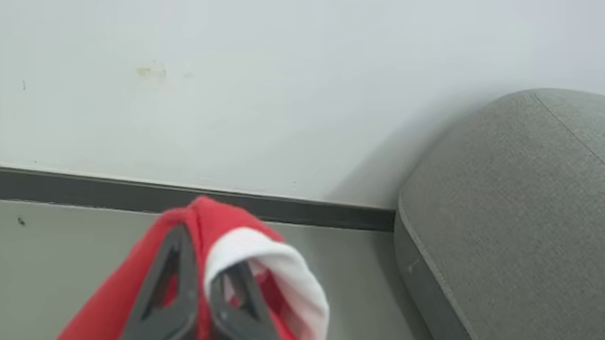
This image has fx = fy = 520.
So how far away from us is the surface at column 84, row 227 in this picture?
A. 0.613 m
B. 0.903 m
A
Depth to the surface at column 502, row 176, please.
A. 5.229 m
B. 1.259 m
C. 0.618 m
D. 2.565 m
C
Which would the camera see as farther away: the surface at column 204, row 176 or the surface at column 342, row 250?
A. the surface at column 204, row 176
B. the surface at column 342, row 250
B
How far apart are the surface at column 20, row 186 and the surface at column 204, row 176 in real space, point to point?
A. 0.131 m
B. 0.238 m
B
